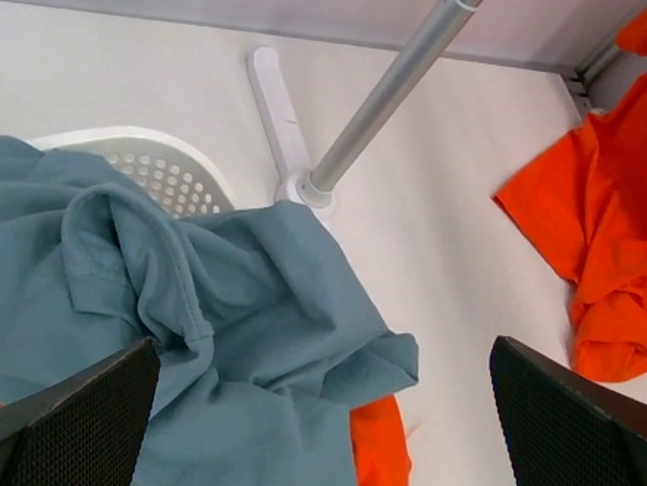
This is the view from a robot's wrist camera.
From the camera, the spot at pixel (577, 218) is more distant than the spot at pixel (8, 284) by 0.396 meters.
The spot at pixel (376, 428) has a depth from the camera of 0.358 meters.
The distance separating the spot at pixel (2, 27) and the spot at pixel (376, 428) is roughly 0.490 meters.
Depth-wise, of the spot at pixel (2, 27) and the spot at pixel (586, 159), the nearer is the spot at pixel (2, 27).
The camera is separated from the spot at pixel (578, 289) by 0.628 meters.
The estimated depth of the spot at pixel (238, 166) from the camera is 0.557 meters.
